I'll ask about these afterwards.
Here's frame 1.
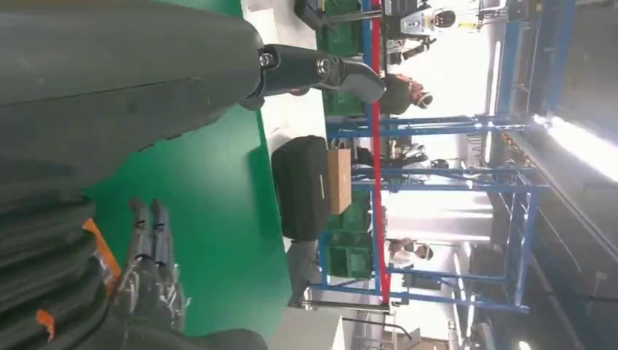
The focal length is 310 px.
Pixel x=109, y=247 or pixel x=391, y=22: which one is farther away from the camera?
Pixel x=391, y=22.
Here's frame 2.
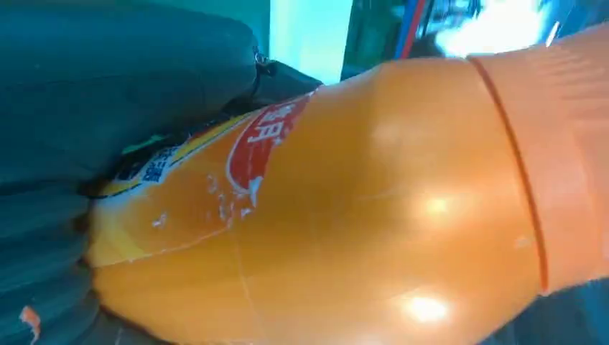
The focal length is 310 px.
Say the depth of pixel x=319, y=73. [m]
Approximately 1.00 metres.
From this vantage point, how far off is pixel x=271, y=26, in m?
Approximately 0.65 metres.
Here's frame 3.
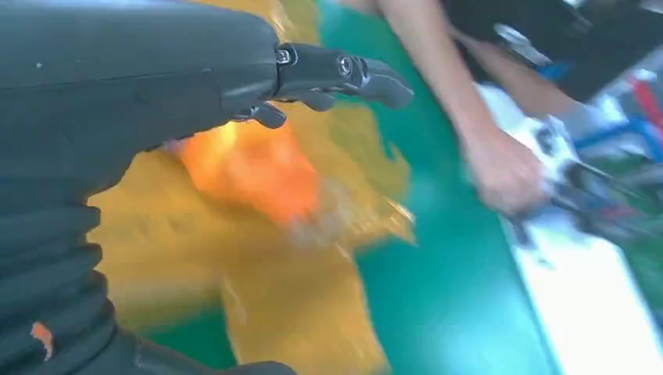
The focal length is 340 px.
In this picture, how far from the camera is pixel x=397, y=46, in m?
Approximately 0.57 metres.
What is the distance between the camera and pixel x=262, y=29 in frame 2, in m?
Approximately 0.63 metres.
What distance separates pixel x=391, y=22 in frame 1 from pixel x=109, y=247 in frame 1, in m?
Approximately 4.02 metres.
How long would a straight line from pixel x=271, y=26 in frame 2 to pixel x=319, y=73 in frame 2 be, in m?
Approximately 0.36 metres.
